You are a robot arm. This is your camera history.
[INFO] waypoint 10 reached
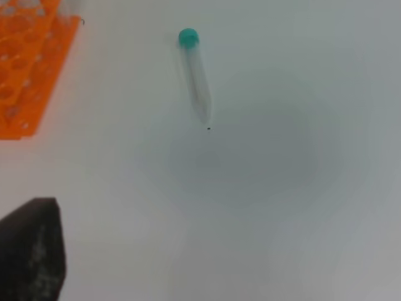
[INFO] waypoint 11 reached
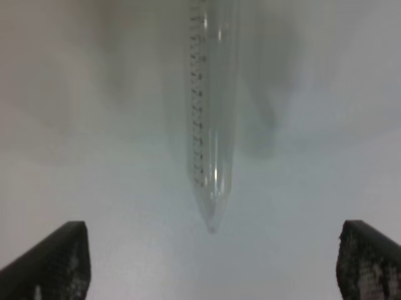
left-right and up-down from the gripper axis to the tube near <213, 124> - 0.4 centimetres to the right, 2.3 centimetres up
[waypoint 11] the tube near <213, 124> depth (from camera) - 15.8 centimetres
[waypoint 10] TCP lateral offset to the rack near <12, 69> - 19.7 centimetres to the left
